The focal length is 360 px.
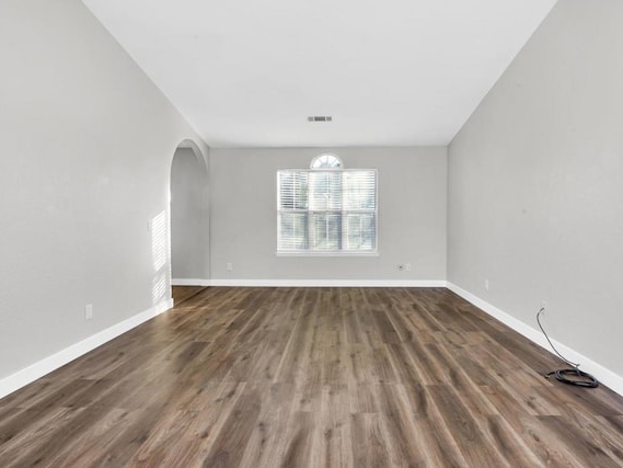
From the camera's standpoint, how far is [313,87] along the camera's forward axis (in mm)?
4321

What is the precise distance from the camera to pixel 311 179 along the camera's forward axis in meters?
6.34

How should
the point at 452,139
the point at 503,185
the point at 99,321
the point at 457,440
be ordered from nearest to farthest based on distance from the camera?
the point at 457,440 → the point at 99,321 → the point at 503,185 → the point at 452,139

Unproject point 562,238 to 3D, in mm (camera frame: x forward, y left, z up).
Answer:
(2824, -2036, -35)

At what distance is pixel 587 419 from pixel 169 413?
232 cm

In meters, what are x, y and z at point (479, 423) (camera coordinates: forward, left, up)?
(1.87, -0.89, -1.01)

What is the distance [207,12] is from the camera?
3248 millimetres

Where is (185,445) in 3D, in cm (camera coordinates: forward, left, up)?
(173, 60, -101)

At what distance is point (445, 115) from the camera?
4.96m

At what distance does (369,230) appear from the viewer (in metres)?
6.28

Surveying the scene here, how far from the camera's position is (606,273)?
234 cm

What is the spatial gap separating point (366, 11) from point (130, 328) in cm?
385

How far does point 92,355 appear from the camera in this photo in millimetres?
3016

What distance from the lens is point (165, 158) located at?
454 cm

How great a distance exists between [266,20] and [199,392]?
3184 millimetres

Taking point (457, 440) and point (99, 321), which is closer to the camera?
point (457, 440)

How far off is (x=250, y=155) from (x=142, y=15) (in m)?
3.12

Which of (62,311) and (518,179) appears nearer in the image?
(62,311)

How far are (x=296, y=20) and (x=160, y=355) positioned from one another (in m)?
3.20

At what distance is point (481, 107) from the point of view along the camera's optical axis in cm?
453

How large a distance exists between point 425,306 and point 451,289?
1.33m

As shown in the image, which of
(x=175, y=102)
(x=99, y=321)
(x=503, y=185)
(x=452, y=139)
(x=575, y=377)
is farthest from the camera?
(x=452, y=139)

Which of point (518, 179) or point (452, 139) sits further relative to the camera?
point (452, 139)
